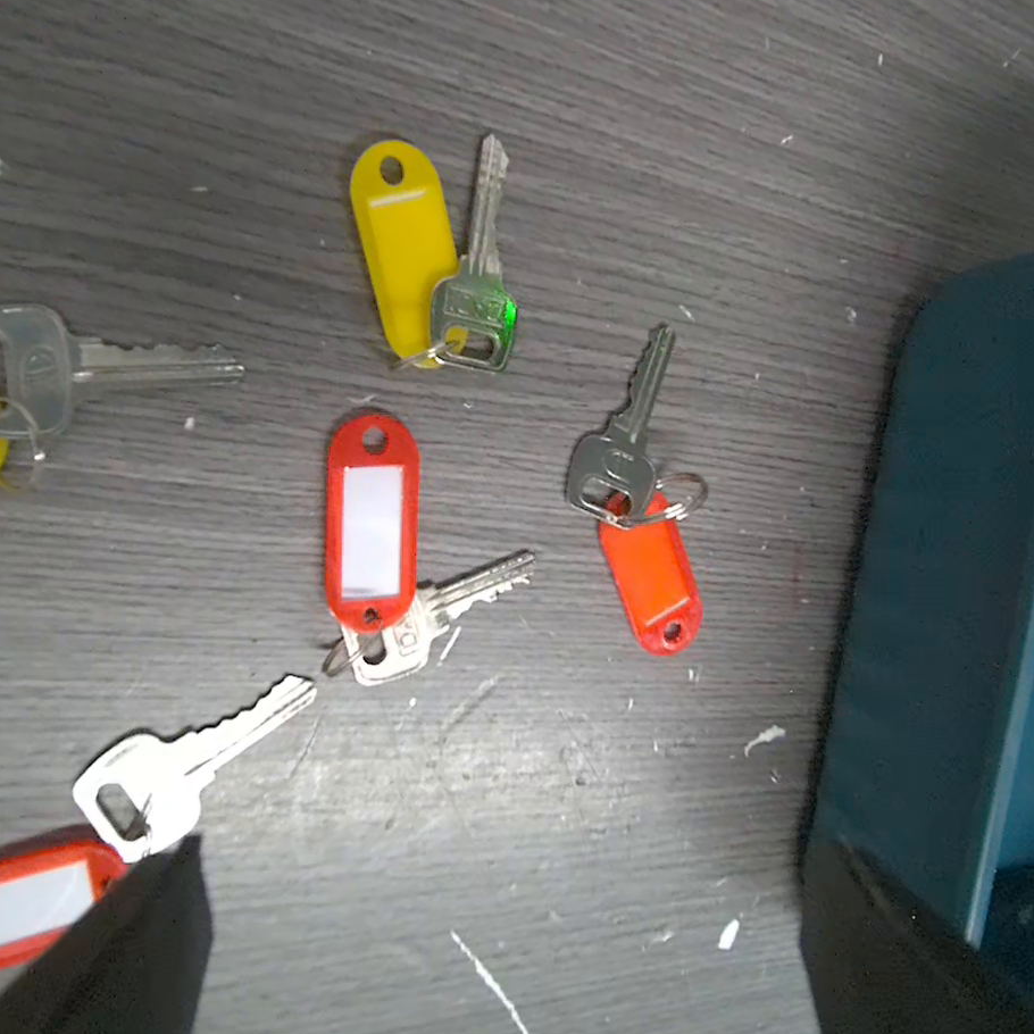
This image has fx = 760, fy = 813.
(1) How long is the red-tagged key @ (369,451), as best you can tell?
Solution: 5.0 cm
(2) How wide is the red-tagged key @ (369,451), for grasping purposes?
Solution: 2.2 cm
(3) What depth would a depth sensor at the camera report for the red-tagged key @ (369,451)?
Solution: 18.3 cm
